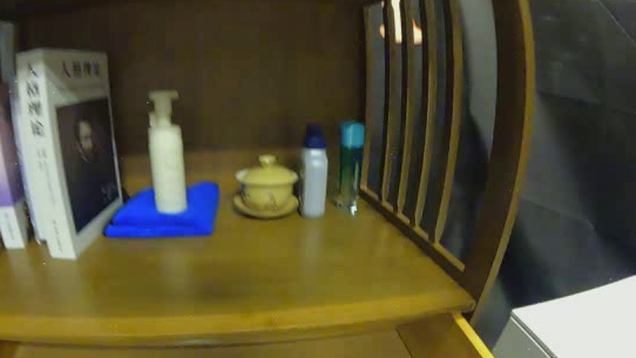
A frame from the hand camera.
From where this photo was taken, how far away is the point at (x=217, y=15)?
518 mm
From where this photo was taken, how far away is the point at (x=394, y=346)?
420 mm
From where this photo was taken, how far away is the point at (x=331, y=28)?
573 mm
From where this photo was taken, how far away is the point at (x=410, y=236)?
470 mm
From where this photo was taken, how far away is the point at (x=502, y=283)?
991 mm
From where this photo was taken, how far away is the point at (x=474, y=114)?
1079 mm
